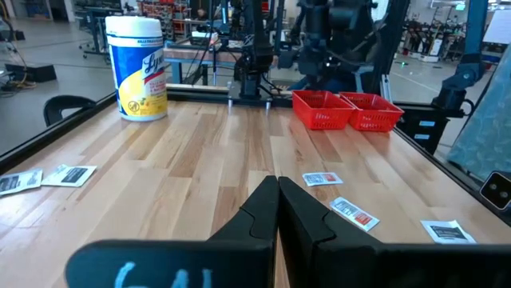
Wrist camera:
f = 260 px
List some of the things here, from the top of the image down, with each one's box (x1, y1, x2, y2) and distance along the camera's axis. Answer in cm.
1. blue yellow wipes canister: [105, 16, 167, 121]; 51.1 cm
2. red plastic basket: [340, 92, 404, 132]; 59.8 cm
3. black chair: [43, 95, 96, 126]; 56.2 cm
4. white packet: [42, 165, 97, 187]; 38.7 cm
5. white packet: [0, 169, 42, 195]; 36.2 cm
6. white packet: [303, 172, 343, 186]; 42.3 cm
7. white packet: [421, 220, 477, 244]; 33.2 cm

